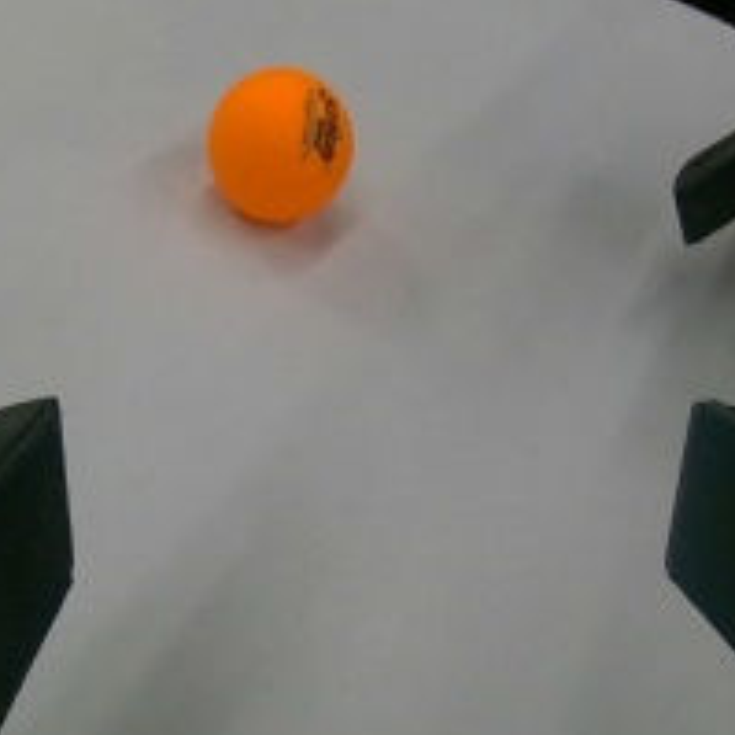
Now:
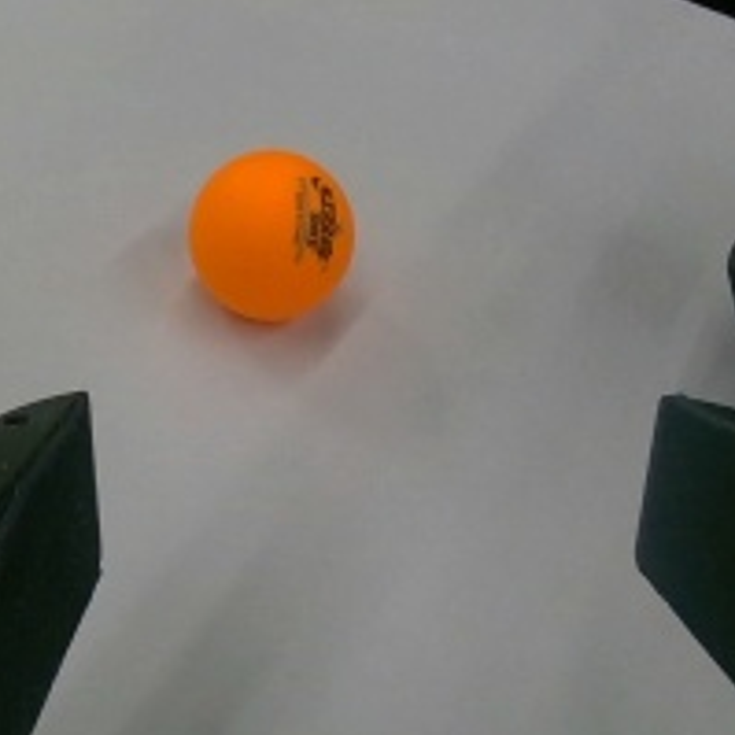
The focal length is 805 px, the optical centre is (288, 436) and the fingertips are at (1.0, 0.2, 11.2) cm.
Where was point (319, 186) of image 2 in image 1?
[324, 97]
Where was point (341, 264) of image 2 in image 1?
[342, 168]
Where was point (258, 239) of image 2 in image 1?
[269, 145]
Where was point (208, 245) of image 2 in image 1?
[225, 152]
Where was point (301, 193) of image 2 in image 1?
[308, 101]
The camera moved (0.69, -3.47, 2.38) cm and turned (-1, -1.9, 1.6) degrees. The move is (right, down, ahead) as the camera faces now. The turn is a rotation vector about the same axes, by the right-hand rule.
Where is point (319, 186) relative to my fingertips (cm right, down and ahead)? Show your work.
Same point in image 1: (324, 97)
Lens distortion: small
Corrected for the turn = (324, 97) rotated by (1, 1.9, -1.6) degrees = (341, 78)
Disparity in y = 78 - 186 = -108 px
Pixels from centre = 78 - 436 = -358 px
Depth = (focal length * move down - pixels from centre * move ahead) / disparity = (805 * (-3.47) - (-358) * 2.38) / (-108) = (-2793.35 - (-852.04)) / (-108) = -1941.31 / (-108) = 18.0 cm
Right of the camera = (x - centre x) * depth / focal length = (319 - 288) * 18.0 / 805 = 0.7 cm
Down from the camera = (y - centre y) * depth / focal length = (186 - 436) * 18.0 / 805 = -5.6 cm
Offset = (right, down, depth) - fingertips = (0.7, -5.6, 18.0) - (1.0, 0.2, 11.2) = (-0.3, -5.8, 6.8) cm
Between the fingers? no
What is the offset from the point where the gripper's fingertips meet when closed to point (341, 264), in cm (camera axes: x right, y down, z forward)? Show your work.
Same point in image 1: (342, 168)
Lens distortion: small
Corrected for the turn = (342, 168) rotated by (1, 1.9, -1.6) degrees = (362, 150)
Disparity in y = 150 - 264 = -114 px
Pixels from centre = 150 - 436 = -286 px
Depth = (focal length * move down - pixels from centre * move ahead) / disparity = (805 * (-3.47) - (-286) * 2.38) / (-114) = (-2793.35 - (-680.68)) / (-114) = -2112.67 / (-114) = 18.5 cm
Right of the camera = (x - centre x) * depth / focal length = (341 - 288) * 18.5 / 805 = 1.2 cm
Down from the camera = (y - centre y) * depth / focal length = (264 - 436) * 18.5 / 805 = -4.0 cm
Offset = (right, down, depth) - fingertips = (1.2, -4.0, 18.5) - (1.0, 0.2, 11.2) = (0.2, -4.2, 7.3) cm
Between the fingers? no
